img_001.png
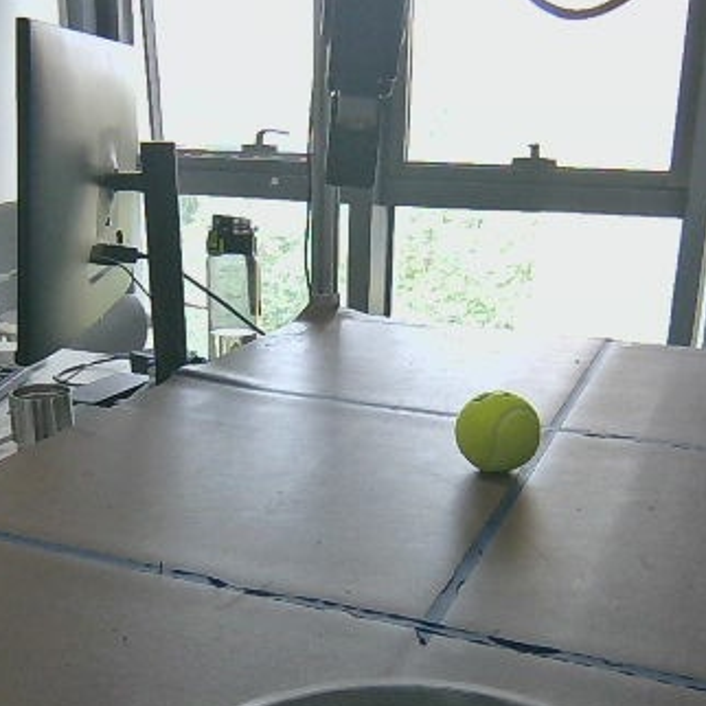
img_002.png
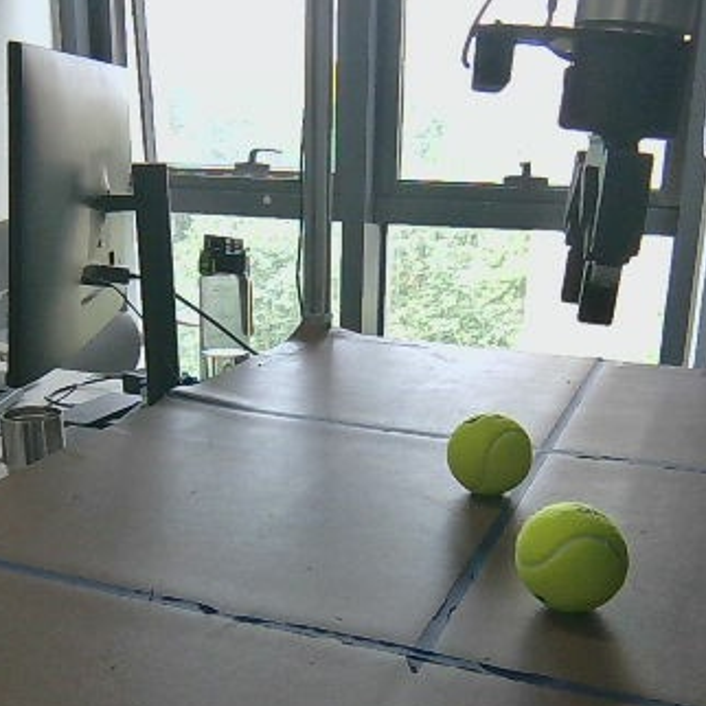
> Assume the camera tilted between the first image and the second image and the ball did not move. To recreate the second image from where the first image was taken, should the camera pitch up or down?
up
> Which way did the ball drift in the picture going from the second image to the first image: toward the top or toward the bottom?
toward the top
